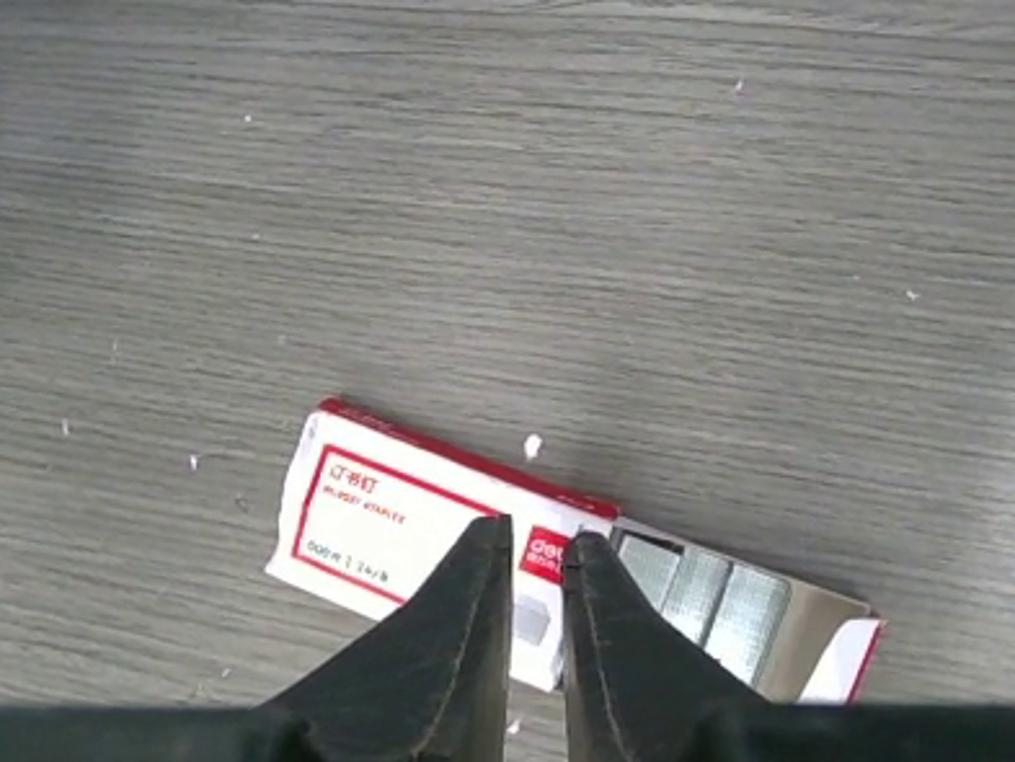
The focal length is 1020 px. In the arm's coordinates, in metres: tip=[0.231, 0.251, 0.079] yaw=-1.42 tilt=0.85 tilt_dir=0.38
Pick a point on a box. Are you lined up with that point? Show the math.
Box: at (378, 497)
Where the gripper would land if it went straight down: (615, 499)
Error right in the picture ≈ -0.047 m
Error up in the picture ≈ 0.000 m
Picture right, in the arm's axes = (cos(yaw), sin(yaw)) = (cos(-1.42), sin(-1.42)) = (0.150, -0.989)
Picture up, in the arm's axes = (-sin(yaw), cos(yaw)) = (0.989, 0.150)
Move = error right * picture right + error up * picture up = -0.047 * (0.150, -0.989) + 0.000 * (0.989, 0.150) = (-0.007, 0.046) m
Target = tip + move = (0.231, 0.251) + (-0.007, 0.046) = (0.224, 0.297) m
Length of the move = sqrt((-0.007)^2 + 0.046^2) = 0.047 m
Lined up (within 0.02 m)? 0.047 >= 0.02, so no
